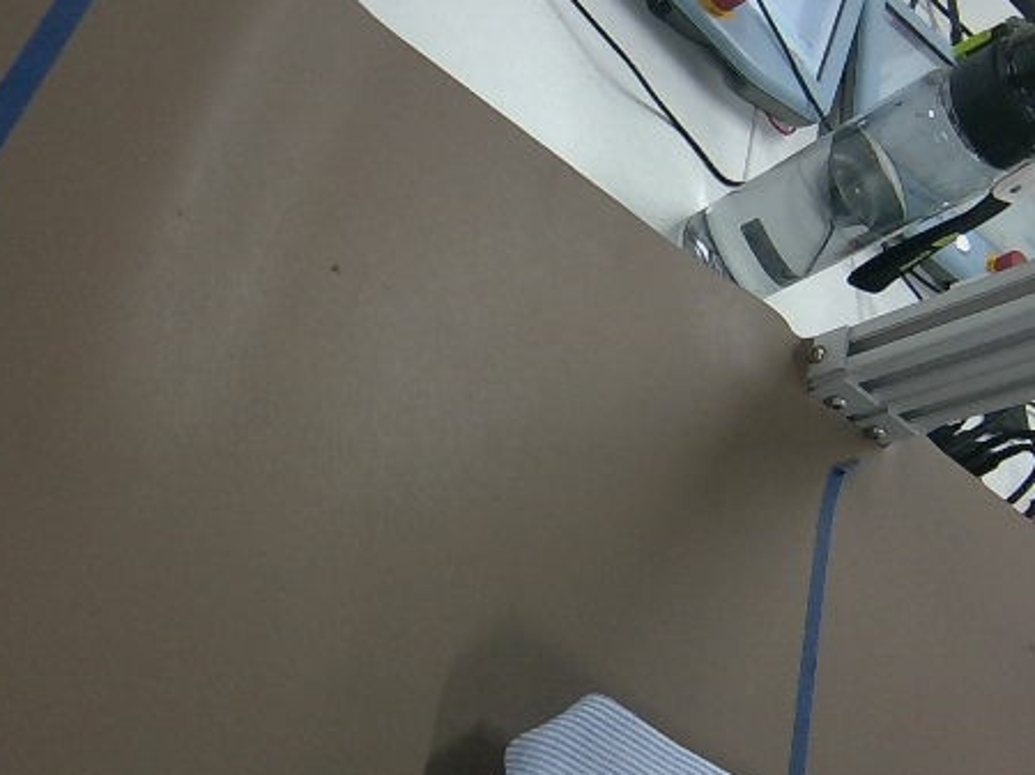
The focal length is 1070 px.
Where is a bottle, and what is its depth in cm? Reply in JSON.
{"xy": [923, 157], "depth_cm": 55.7}
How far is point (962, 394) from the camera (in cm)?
50.2
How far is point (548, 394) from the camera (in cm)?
43.7
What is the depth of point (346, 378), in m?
0.38
